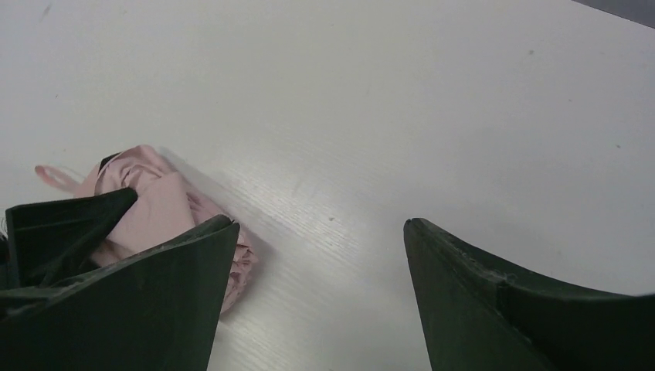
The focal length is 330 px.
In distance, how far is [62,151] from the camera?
35.7 centimetres

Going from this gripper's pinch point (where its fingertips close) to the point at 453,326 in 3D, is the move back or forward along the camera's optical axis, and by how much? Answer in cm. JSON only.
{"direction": "back", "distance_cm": 5.5}

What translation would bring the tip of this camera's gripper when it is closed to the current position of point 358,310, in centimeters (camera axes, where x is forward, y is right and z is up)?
(13.6, 3.2, -9.0)

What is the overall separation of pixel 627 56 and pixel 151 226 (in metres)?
0.46

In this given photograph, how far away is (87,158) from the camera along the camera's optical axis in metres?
0.35

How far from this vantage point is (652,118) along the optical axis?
305 mm

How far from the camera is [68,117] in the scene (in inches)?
14.45

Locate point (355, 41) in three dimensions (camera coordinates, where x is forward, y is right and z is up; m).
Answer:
(0.356, 0.033, 0.153)

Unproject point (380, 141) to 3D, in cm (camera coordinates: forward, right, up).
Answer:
(32.4, 5.4, 4.2)

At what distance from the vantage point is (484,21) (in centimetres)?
34.7

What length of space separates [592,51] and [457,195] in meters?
0.20

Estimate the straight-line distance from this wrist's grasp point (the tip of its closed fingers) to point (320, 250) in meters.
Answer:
0.16

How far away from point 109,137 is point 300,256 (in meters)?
0.24

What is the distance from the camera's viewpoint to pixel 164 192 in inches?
10.56

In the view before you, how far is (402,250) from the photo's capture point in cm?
29.5

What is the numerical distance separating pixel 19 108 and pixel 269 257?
0.34 meters

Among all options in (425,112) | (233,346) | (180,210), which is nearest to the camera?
(180,210)

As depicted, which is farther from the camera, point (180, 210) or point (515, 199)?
point (515, 199)

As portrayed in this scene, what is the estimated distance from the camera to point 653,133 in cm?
30.1

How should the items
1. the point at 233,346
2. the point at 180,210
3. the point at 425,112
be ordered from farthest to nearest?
the point at 425,112 > the point at 233,346 > the point at 180,210

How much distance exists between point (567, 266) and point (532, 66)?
7.63 inches

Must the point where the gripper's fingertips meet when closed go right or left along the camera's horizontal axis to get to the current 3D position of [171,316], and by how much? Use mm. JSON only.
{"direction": "left", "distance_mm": 38}

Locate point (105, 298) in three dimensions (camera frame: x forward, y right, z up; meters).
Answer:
(0.062, -0.041, -0.021)

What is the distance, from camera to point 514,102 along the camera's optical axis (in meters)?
0.32

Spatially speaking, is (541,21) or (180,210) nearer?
(180,210)

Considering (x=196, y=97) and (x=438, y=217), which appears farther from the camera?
(x=196, y=97)

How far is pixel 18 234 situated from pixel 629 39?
1.820 feet
